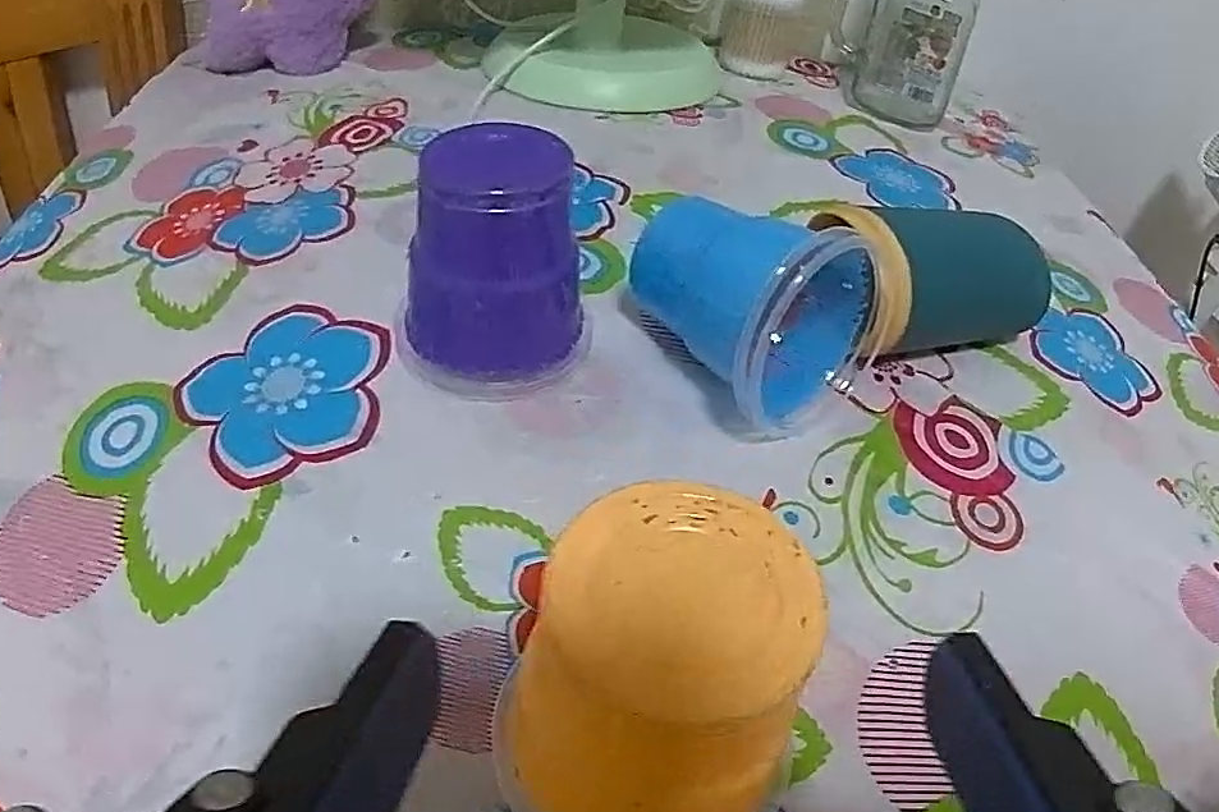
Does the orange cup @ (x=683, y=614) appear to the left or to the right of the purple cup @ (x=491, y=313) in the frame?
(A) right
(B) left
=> A
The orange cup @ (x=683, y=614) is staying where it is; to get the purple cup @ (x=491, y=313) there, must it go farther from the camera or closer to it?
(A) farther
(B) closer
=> B
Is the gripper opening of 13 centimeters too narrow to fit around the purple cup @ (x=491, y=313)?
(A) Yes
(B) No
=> B
